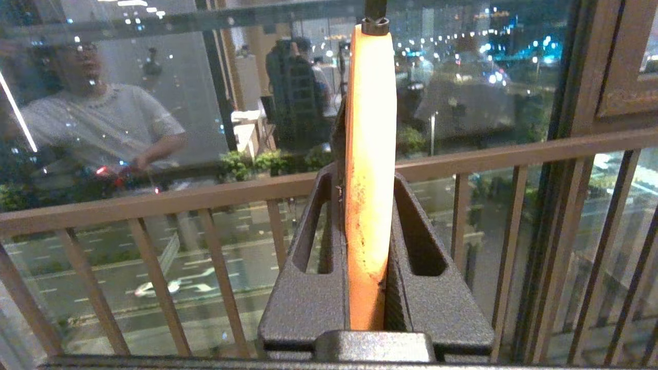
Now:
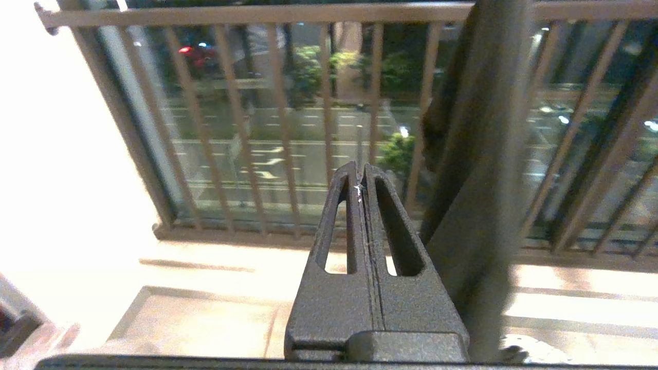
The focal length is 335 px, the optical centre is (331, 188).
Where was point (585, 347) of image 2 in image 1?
out of view
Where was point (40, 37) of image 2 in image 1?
out of view
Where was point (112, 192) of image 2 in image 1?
out of view
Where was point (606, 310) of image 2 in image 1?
out of view
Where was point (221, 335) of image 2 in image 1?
out of view
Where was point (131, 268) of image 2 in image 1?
out of view
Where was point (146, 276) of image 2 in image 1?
out of view
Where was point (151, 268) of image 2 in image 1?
out of view
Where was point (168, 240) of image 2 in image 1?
out of view
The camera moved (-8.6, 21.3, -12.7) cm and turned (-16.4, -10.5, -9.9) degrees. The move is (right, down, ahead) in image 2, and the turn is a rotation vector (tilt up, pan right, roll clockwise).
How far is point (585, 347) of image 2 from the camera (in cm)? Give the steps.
Same point in image 1: out of view, so can't triangulate
Depth ≈ 120.1 cm
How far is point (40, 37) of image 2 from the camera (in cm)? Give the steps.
Same point in image 1: out of view, so can't triangulate
Depth ≈ 85.0 cm
